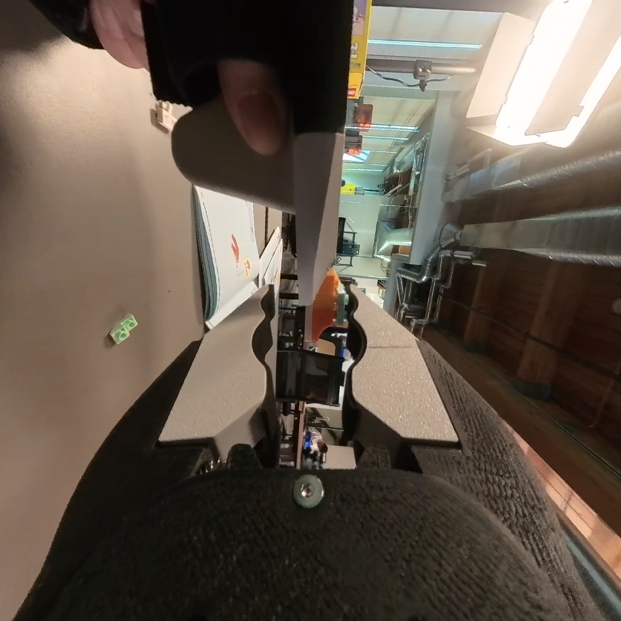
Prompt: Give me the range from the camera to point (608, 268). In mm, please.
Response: Estimated at 2478 mm.

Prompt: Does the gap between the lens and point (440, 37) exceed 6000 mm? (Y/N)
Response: N

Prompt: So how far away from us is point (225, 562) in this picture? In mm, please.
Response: About 42 mm.

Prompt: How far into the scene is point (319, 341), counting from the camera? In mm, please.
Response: 2838 mm.

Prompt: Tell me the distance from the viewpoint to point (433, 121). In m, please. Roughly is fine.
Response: Approximately 4.54 m.

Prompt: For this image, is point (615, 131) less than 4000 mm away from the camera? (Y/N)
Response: Y

